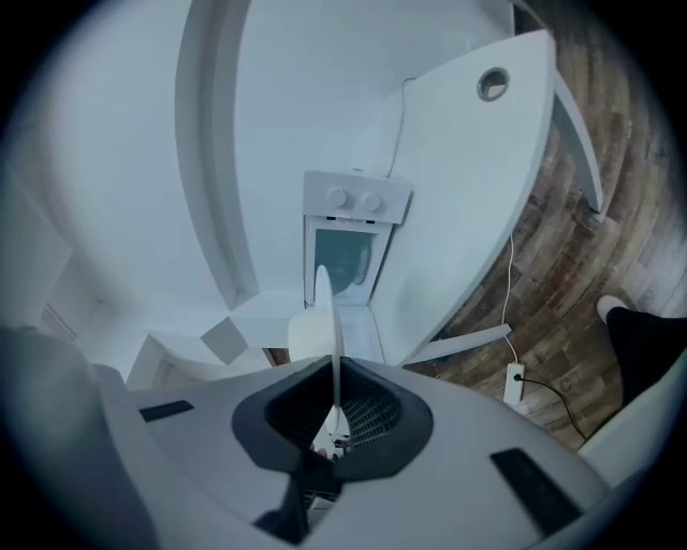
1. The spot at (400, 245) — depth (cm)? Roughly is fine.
Approximately 42 cm.
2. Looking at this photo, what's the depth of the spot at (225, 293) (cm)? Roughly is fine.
Approximately 79 cm.
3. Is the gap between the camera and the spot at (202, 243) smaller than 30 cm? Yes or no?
No.
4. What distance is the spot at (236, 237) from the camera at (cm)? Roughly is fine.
Approximately 72 cm.
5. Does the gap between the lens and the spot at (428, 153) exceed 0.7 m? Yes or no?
No.
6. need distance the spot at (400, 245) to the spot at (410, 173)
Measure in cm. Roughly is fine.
Approximately 19 cm.
